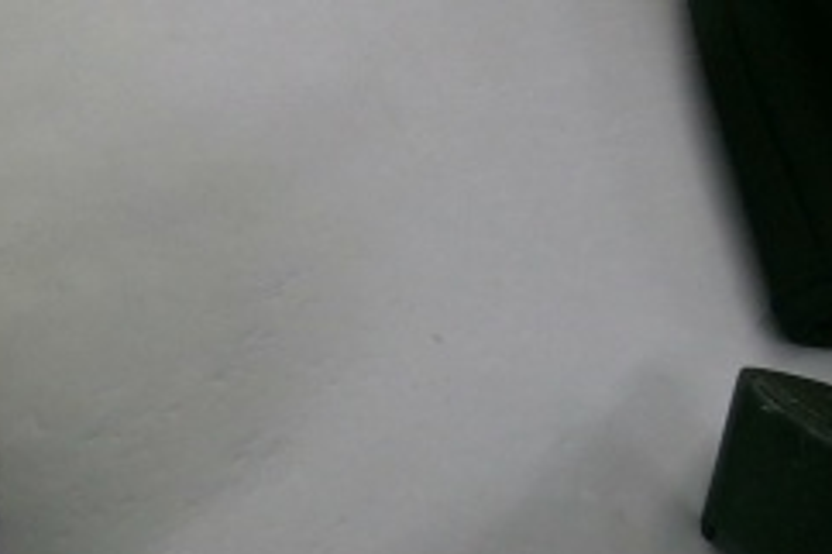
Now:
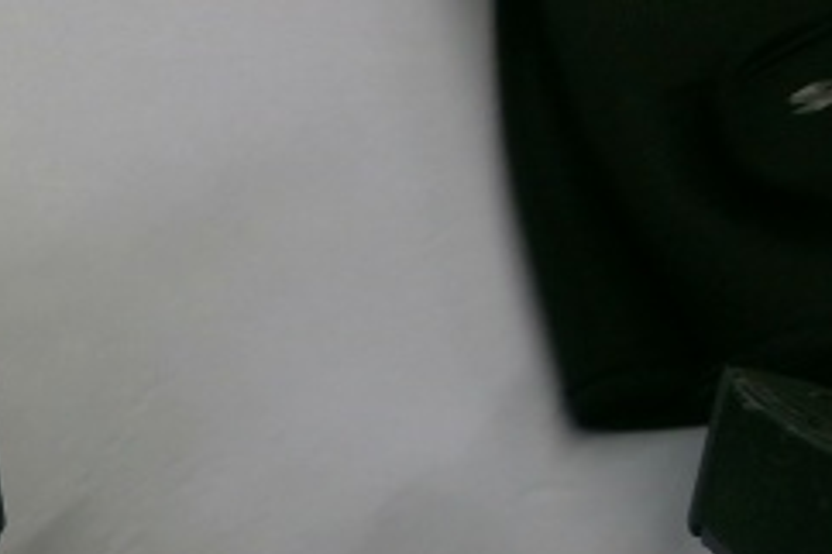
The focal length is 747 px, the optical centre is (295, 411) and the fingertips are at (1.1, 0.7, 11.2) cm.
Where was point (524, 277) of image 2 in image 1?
[714, 171]
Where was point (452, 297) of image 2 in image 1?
[630, 192]
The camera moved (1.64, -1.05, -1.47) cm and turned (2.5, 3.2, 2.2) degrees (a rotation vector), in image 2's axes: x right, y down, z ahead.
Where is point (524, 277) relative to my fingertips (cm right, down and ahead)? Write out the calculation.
In image 1: (714, 171)
Lens distortion: small
Corrected for the turn = (714, 171) rotated by (-2.5, -3.2, -2.2) degrees = (647, 198)
Parallax in x = 647 - 524 = 123 px
Pixels from centre = 647 - 295 = 352 px
Depth = (focal length * move right - pixels from centre * move ahead) / parallax = (747 * 1.64 - 352 * (-1.47)) / 123 = (1225.08 - (-517.44)) / 123 = 1742.52 / 123 = 14.2 cm
Right of the camera = (x - centre x) * depth / focal length = (524 - 295) * 14.2 / 747 = 4.4 cm
Down from the camera = (y - centre y) * depth / focal length = (277 - 411) * 14.2 / 747 = -2.5 cm
Offset = (right, down, depth) - fingertips = (4.4, -2.5, 14.2) - (1.1, 0.7, 11.2) = (3.3, -3.2, 3.0) cm
Between the fingers? no
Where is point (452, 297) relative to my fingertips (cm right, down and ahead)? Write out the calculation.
In image 1: (630, 192)
Lens distortion: small
Corrected for the turn = (630, 192) rotated by (-2.5, -3.2, -2.2) degrees = (570, 220)
Parallax in x = 570 - 452 = 118 px
Pixels from centre = 570 - 295 = 275 px
Depth = (focal length * move right - pixels from centre * move ahead) / parallax = (747 * 1.64 - 275 * (-1.47)) / 118 = (1225.08 - (-404.25)) / 118 = 1629.33 / 118 = 13.8 cm
Right of the camera = (x - centre x) * depth / focal length = (452 - 295) * 13.8 / 747 = 2.9 cm
Down from the camera = (y - centre y) * depth / focal length = (297 - 411) * 13.8 / 747 = -2.1 cm
Offset = (right, down, depth) - fingertips = (2.9, -2.1, 13.8) - (1.1, 0.7, 11.2) = (1.8, -2.8, 2.6) cm
Between the fingers? no
